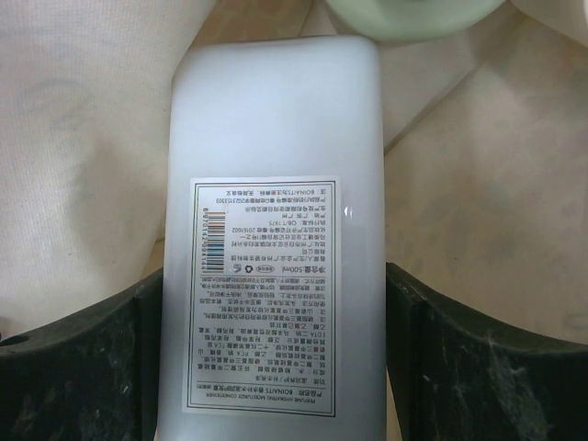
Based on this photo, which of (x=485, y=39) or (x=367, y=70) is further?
(x=485, y=39)

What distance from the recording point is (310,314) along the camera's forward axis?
0.103 meters

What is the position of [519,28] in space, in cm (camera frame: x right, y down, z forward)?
(12.4, -10.7, 19.8)

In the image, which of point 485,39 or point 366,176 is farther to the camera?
point 485,39

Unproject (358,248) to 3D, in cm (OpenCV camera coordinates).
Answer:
(1.8, 0.8, 10.4)

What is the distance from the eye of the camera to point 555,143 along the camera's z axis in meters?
0.153

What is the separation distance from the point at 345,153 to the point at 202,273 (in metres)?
0.056

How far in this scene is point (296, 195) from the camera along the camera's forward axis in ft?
0.355

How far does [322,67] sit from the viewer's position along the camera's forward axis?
0.368 ft

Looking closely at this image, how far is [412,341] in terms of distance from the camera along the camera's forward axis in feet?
0.317

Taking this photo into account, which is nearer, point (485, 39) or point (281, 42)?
point (281, 42)

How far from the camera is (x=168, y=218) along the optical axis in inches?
4.45

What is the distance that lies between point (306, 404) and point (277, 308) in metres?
0.027

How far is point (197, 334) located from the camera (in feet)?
0.349

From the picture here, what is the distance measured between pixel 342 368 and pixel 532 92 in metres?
0.165

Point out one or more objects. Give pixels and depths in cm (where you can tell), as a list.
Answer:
- white bottle (276, 138): 11.1 cm
- pale green bottle (413, 14)

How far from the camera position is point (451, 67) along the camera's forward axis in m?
0.215

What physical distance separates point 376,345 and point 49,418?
76mm
